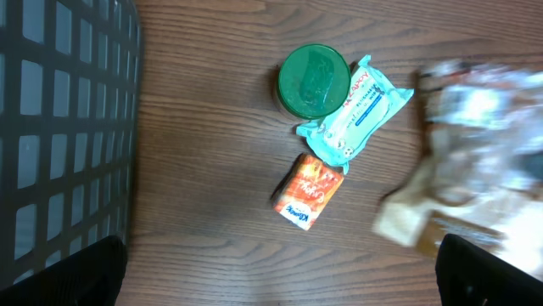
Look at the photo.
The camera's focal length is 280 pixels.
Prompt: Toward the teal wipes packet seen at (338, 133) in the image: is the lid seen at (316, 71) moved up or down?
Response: down

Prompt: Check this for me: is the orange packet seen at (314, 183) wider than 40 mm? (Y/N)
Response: Y.

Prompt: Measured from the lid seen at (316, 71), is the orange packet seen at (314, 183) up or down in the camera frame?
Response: down

